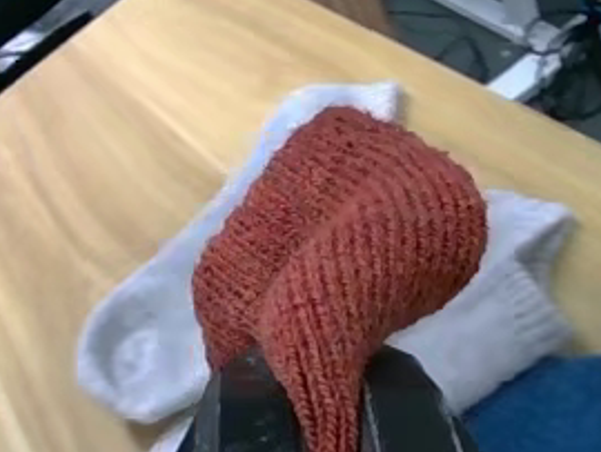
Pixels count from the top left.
real distance point (468, 92) to point (390, 326): 0.322m
dist point (437, 96) to point (377, 430): 0.344m
true distance point (573, 194) to point (377, 410): 0.278m
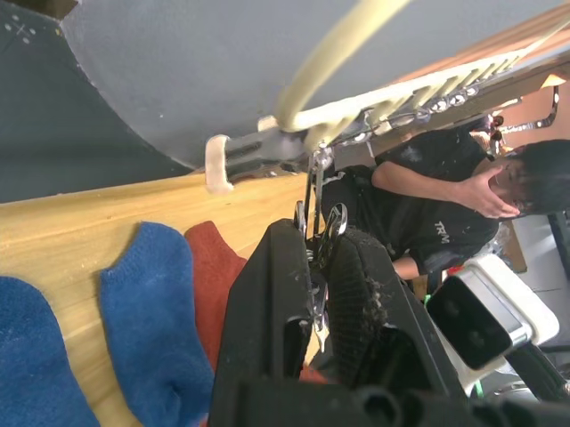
real distance point (234, 298) to point (417, 165): 1.030m
dist point (361, 254) to point (9, 325): 0.235m
true distance point (117, 270) to point (527, 324): 0.264m
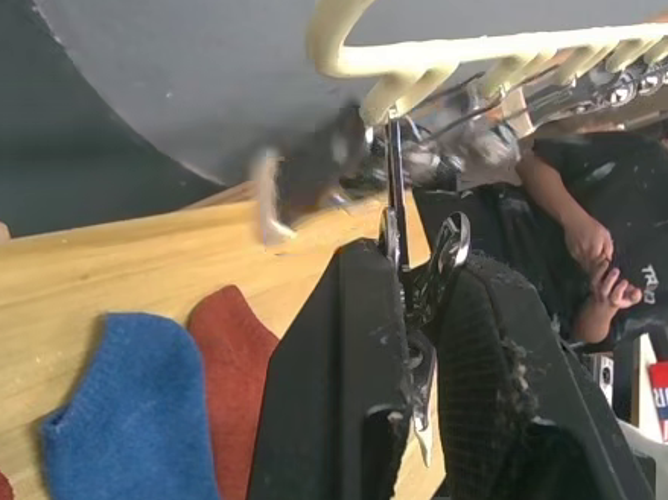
real distance point (79, 367) to point (498, 370): 0.261m
dist point (264, 284) to point (662, 237): 0.891m
true distance point (137, 233) to point (201, 332): 0.065m
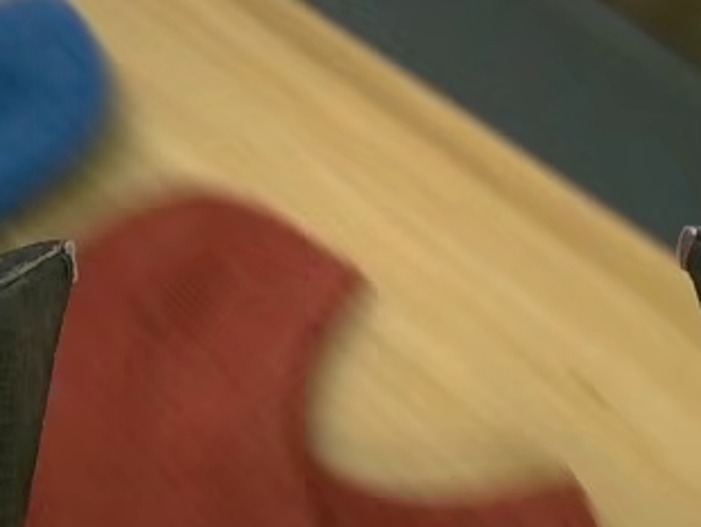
real distance point (448, 116) to point (394, 433): 0.086m
dist point (245, 66) to point (55, 55): 0.050m
true distance point (75, 161) to point (288, 329): 0.068m
